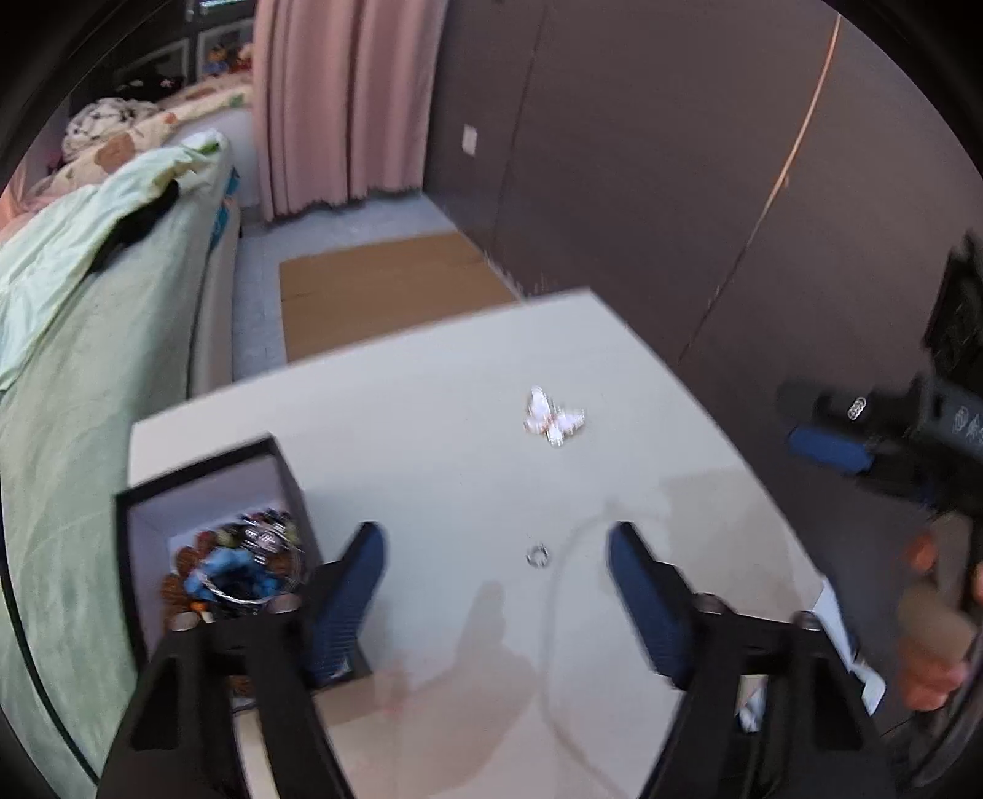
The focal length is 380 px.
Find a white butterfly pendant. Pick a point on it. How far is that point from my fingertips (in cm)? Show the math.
Where the fingertips would meet: pixel (493, 526), depth: about 13.1 cm
White butterfly pendant: pixel (547, 420), depth: about 26.0 cm
Forward = object depth - fingertip depth = 26.0 - 13.1 = 12.9 cm
Right of the fingertips: about 3.7 cm
Down from the fingertips: about -4.0 cm
Total distance = sqrt(forward^2 + right^2 + down^2) = sqrt(12.9^2 + 3.7^2 + (-4.0)^2) = 14.0 cm
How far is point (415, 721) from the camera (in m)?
0.142
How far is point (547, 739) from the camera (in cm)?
14.4
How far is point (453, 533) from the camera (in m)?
0.207
